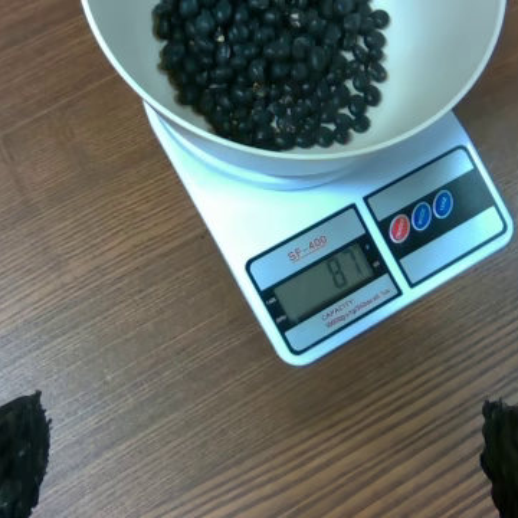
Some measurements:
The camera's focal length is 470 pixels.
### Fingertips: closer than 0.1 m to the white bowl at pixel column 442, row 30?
no

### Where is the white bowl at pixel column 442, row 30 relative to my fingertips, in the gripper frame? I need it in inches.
3.1 in to the right, 2.9 in up, 6.9 in forward

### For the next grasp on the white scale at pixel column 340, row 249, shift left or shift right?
right

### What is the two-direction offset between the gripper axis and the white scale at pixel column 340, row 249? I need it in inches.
1.3 in to the right, 1.3 in down

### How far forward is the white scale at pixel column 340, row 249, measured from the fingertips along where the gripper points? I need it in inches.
approximately 6.1 in

